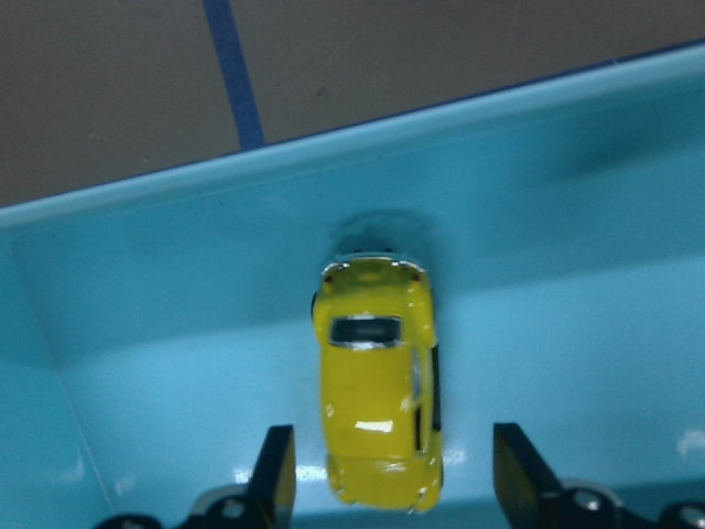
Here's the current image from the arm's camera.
**Given the gripper's current pointing direction, how far ahead of the fingertips is the yellow car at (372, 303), in centimeters?**
2.2 cm along the approach axis.

**From the end effector's own viewpoint, up or down to point at the yellow car?**
Should be up.

**By how much, and which way, is the yellow car off to the side of the gripper, in centimeters?**
Should be 0.6 cm to the left.

